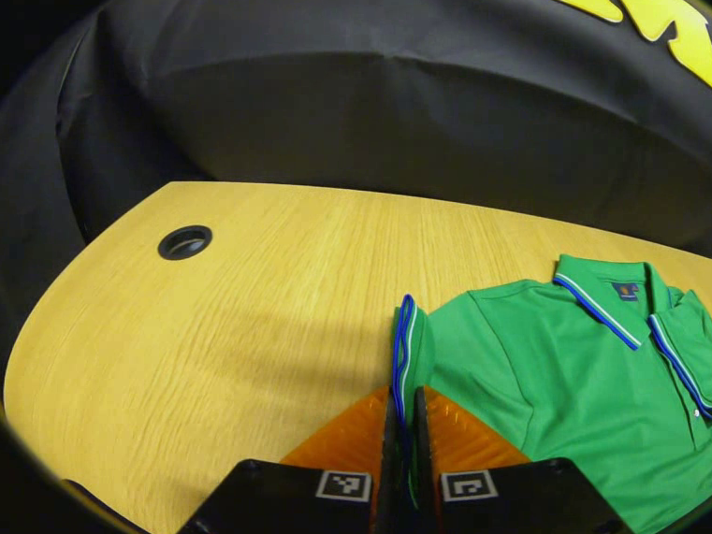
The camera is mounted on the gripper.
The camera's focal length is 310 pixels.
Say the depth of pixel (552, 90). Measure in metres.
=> Around 0.200 m.
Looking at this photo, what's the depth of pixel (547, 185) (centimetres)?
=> Around 28.0 cm.
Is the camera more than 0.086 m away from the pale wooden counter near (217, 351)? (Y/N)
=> Y.
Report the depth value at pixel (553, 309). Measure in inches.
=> Around 7.2 in.
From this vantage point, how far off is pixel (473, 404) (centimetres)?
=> Around 13.3 cm.
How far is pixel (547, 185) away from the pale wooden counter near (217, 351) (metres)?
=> Around 0.360 m.
